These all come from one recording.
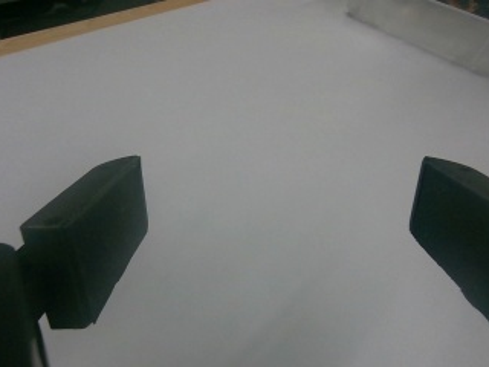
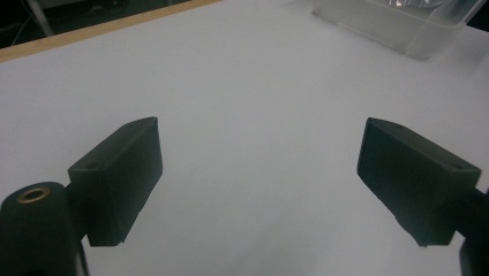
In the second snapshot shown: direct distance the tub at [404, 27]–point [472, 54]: 140 mm
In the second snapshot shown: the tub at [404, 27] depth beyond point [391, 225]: 165 mm
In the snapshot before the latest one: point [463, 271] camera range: 77 mm
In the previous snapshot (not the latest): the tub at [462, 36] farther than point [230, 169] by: 109 mm
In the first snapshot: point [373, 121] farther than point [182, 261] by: 100 mm
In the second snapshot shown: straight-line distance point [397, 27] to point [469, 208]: 387 mm
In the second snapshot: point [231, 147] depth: 228 mm
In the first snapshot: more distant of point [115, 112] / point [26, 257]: Point [115, 112]
